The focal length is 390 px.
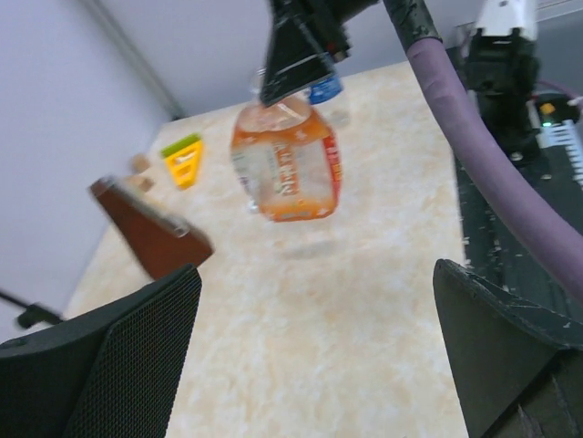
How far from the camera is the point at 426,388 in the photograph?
1.380ft

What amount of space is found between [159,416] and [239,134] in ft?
1.138

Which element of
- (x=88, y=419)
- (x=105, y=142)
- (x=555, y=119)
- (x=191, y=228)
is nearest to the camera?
(x=88, y=419)

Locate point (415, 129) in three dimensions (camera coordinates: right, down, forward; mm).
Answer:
(216, -155, 667)

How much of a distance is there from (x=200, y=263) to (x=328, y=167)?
1.081 ft

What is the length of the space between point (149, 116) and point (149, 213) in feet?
1.688

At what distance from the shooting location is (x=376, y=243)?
0.560m

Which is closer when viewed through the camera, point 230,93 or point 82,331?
point 82,331

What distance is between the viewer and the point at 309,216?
49.6cm

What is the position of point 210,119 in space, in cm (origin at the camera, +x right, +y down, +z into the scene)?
(-19.4, -24.0, 96.8)

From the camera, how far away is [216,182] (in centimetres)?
80.1

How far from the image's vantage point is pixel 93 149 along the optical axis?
0.856 metres

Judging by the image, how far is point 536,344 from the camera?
0.070m

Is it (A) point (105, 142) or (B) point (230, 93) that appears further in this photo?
(B) point (230, 93)

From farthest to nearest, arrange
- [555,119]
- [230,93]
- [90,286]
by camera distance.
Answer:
1. [230,93]
2. [90,286]
3. [555,119]

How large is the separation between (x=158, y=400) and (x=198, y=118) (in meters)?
0.955

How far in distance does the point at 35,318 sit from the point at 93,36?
64.9 cm

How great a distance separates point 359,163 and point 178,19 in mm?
547

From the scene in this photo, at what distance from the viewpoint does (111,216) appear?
57.1 cm

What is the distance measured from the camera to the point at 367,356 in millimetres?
468

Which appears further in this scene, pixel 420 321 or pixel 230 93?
pixel 230 93

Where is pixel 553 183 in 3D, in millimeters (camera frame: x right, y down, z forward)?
(344, -46, 491)

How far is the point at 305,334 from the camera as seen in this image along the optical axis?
1.703ft
